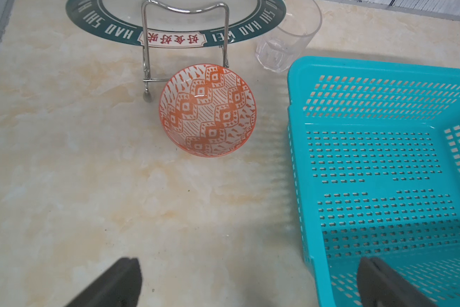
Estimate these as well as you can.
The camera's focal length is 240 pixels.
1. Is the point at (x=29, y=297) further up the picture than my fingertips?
no
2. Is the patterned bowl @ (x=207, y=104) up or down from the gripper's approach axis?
down
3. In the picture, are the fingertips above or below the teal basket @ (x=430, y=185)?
below
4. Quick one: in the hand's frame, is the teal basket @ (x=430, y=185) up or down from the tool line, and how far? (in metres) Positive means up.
-0.154
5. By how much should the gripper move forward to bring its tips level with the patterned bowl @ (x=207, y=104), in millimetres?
248
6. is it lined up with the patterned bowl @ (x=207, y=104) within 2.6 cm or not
no
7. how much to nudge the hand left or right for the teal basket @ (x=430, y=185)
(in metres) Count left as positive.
-0.296
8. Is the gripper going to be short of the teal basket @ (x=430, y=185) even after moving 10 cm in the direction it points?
yes
